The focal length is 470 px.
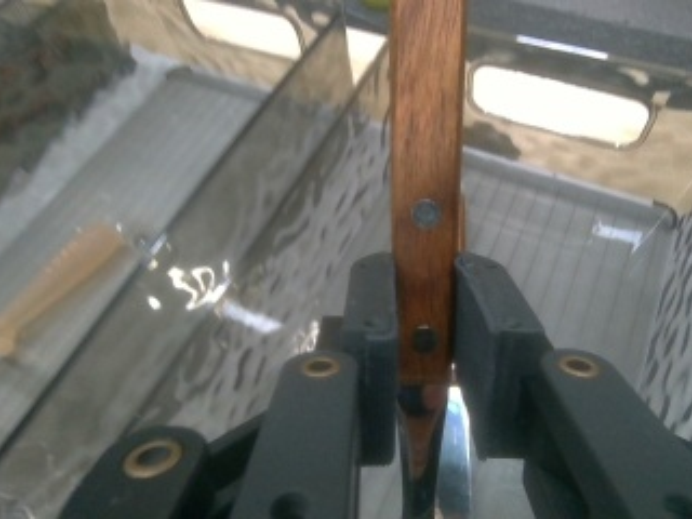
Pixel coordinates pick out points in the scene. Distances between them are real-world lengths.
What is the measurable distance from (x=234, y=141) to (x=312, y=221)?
4.5cm

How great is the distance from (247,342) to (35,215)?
18.7 cm

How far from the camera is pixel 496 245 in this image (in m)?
0.239

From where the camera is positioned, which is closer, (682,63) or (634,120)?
(634,120)

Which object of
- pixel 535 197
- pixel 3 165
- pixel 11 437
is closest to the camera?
pixel 11 437

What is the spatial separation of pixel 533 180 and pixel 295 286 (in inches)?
5.70

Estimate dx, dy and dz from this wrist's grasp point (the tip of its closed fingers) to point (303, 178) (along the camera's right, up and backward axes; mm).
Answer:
(-33, 38, -71)

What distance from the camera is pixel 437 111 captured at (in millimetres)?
81

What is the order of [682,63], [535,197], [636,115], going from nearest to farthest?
[636,115] → [535,197] → [682,63]

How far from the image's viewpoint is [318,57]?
0.729 ft

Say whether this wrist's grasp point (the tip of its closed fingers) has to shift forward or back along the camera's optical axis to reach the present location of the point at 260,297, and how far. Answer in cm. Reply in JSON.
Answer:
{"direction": "forward", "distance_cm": 7.4}

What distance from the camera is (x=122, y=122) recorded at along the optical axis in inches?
12.69

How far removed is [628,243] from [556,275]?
0.138ft

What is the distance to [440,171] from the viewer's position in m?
0.082

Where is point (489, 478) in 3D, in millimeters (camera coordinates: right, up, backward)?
(59, -90, -188)

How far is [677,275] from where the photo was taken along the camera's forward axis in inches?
7.78

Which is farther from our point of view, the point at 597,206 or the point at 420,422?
the point at 597,206

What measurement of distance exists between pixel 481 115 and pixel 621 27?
1436 millimetres

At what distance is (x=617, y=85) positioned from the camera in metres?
0.193

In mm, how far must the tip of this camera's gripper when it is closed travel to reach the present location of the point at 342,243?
130

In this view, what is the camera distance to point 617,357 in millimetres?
203

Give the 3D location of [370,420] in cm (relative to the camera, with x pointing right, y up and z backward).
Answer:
(0.4, -2.5, -7.2)

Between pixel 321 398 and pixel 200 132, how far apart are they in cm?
28.0

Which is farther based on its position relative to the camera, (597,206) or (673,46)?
(673,46)

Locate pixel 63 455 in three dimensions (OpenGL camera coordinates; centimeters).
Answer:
(-9.7, -6.7, -16.9)

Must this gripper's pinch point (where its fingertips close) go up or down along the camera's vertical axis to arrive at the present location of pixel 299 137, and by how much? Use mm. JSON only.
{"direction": "up", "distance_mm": 66}

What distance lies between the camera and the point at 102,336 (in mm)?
165
